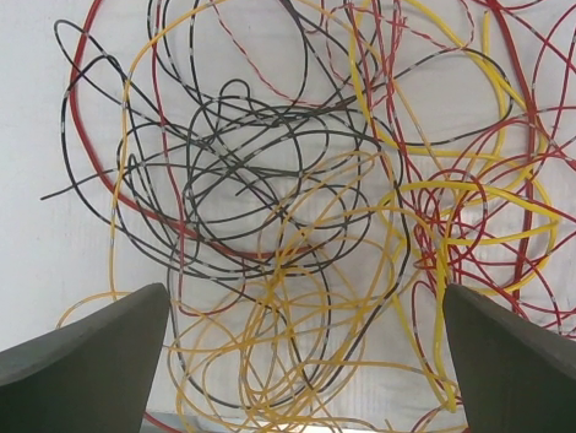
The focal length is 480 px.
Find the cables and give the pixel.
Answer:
[281, 207]

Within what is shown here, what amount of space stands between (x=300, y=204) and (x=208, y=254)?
65mm

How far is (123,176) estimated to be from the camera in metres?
0.306

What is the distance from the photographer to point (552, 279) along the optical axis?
0.264 metres

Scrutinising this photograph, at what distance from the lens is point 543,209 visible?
0.825 feet

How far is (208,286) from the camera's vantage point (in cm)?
29.8

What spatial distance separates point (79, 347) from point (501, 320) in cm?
9.2

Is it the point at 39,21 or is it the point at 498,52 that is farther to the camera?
the point at 39,21

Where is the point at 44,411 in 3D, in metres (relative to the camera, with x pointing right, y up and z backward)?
(-0.042, -0.034, -0.082)

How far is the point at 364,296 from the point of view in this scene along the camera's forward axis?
0.285 m

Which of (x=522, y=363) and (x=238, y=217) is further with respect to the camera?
(x=238, y=217)

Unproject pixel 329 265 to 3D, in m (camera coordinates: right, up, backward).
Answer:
(0.026, -0.029, -0.287)

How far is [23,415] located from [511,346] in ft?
0.305

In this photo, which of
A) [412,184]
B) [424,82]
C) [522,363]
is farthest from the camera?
[424,82]

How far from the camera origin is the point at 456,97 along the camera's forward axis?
0.913 feet

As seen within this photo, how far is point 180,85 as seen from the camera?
0.998 feet

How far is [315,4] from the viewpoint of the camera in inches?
11.61

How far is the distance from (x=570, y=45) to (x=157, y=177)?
25.4cm
